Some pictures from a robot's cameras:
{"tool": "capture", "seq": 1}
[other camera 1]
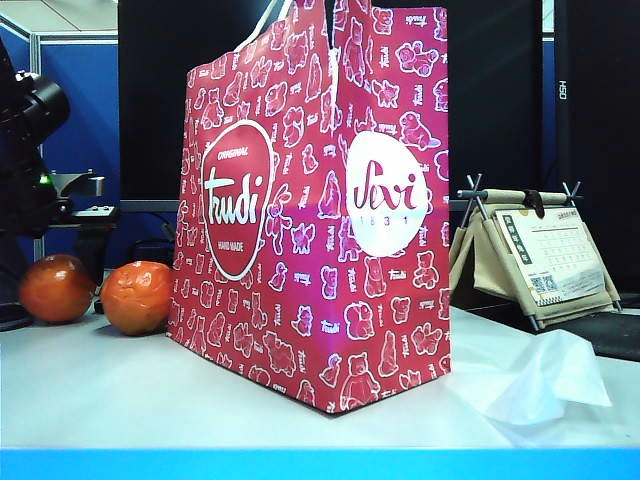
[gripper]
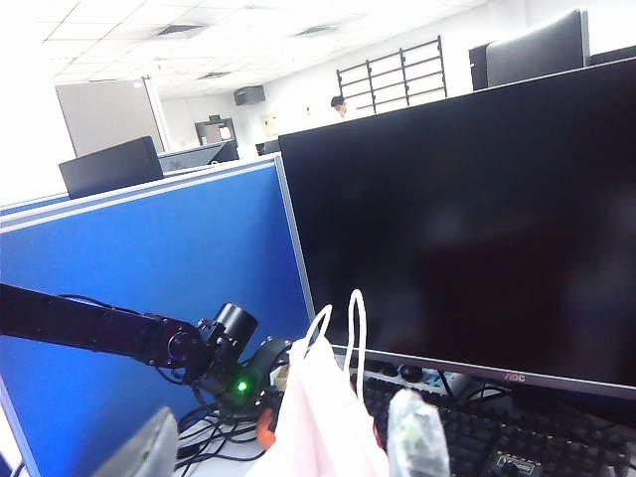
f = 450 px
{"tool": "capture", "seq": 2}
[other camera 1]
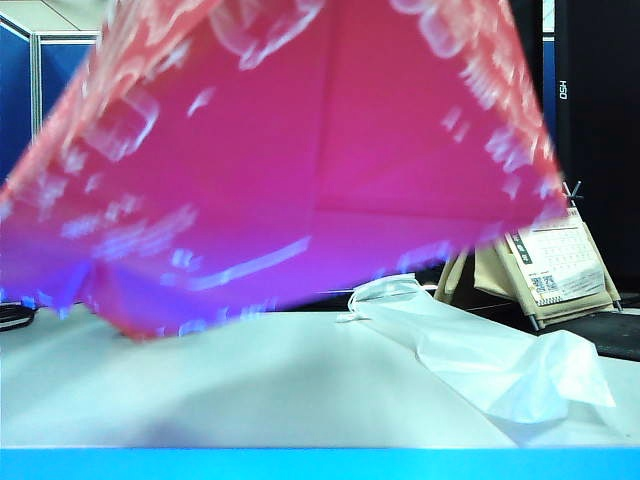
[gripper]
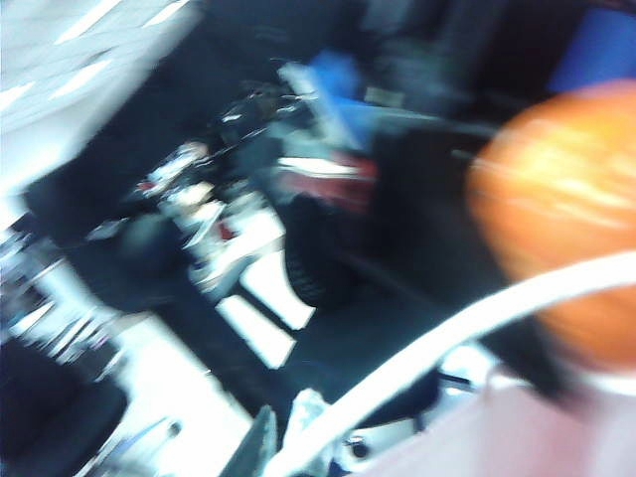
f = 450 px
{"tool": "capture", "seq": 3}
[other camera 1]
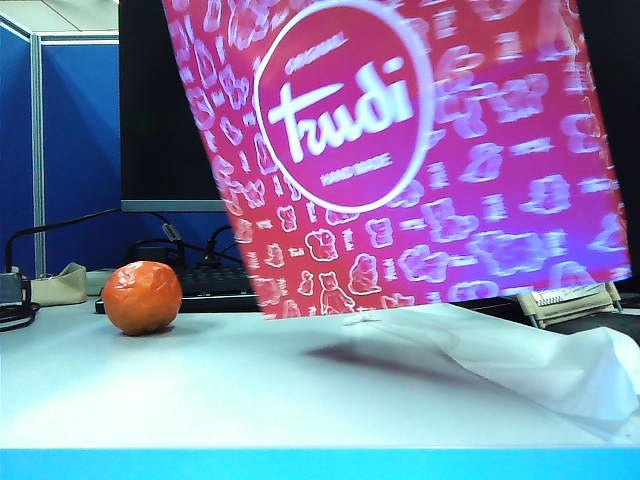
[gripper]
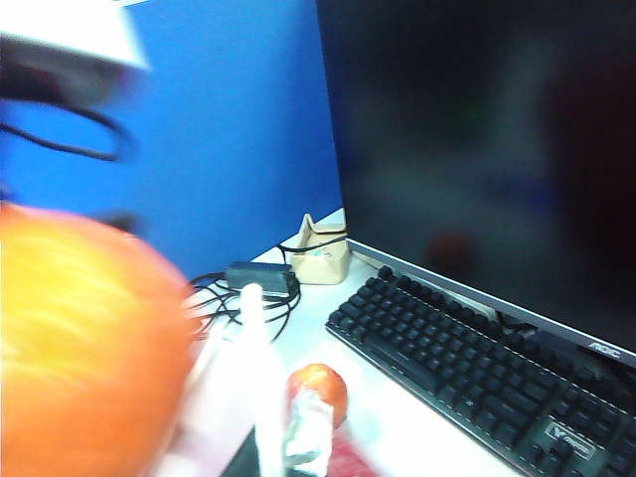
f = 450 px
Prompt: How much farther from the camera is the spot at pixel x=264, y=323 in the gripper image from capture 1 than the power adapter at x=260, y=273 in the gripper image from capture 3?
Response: 28 centimeters

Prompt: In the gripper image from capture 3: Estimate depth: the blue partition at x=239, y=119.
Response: 71 centimeters

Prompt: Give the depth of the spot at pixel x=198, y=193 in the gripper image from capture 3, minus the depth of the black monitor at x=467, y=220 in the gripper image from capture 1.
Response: 16 centimeters

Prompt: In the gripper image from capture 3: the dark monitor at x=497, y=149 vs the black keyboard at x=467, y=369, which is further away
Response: the black keyboard

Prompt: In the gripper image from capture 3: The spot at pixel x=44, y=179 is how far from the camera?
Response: 57 centimeters

